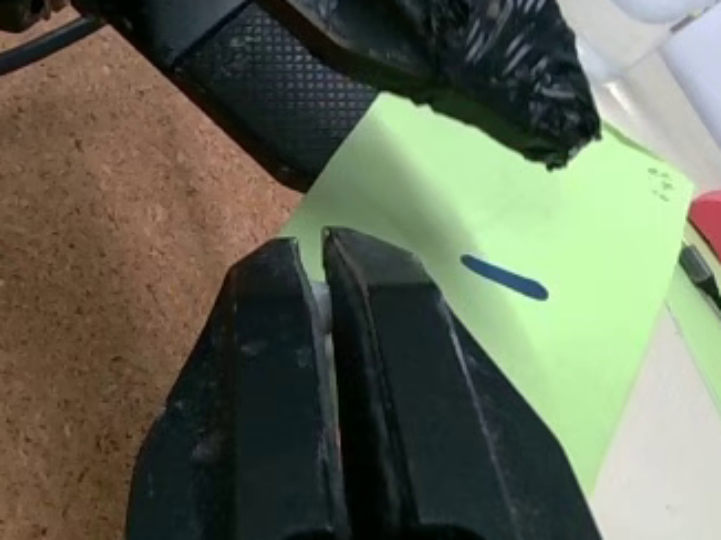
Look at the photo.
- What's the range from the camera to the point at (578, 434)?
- Its depth is about 121 millimeters.
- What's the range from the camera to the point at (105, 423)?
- Depth: 194 millimeters.
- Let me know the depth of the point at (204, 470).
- The camera is 65 millimeters from the point at (204, 470).
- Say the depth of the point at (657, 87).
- Roughly 655 millimeters from the viewpoint.
